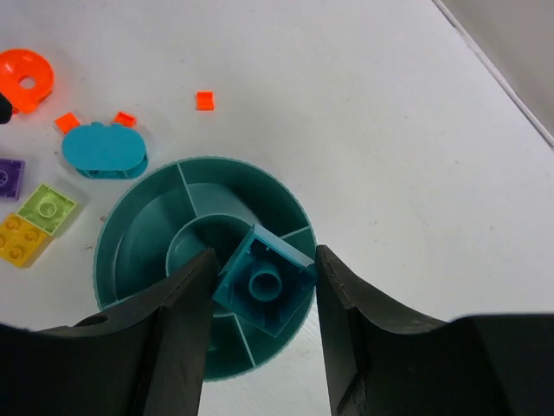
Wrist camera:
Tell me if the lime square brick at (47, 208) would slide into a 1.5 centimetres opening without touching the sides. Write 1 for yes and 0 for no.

0

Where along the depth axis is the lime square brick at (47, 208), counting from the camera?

27.1 centimetres.

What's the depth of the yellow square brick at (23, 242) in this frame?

26.3 centimetres.

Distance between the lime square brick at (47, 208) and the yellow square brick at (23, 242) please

3.0 centimetres.

